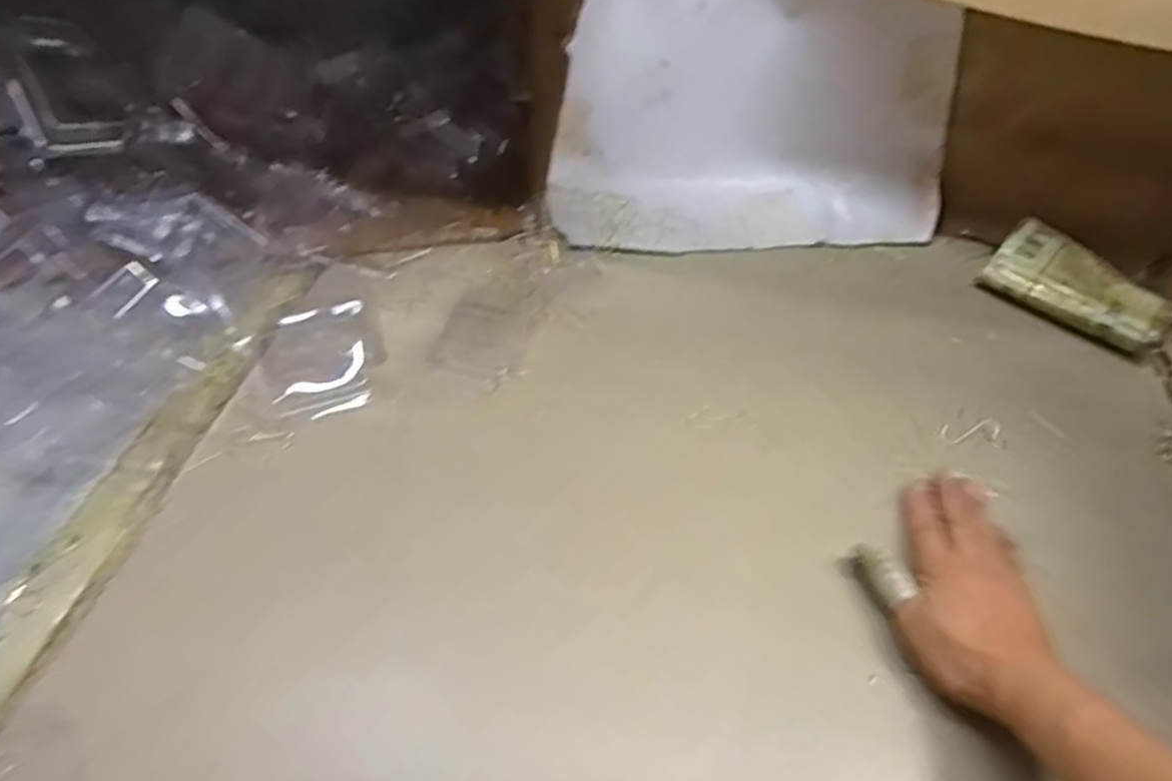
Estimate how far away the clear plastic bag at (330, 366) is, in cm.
54.5
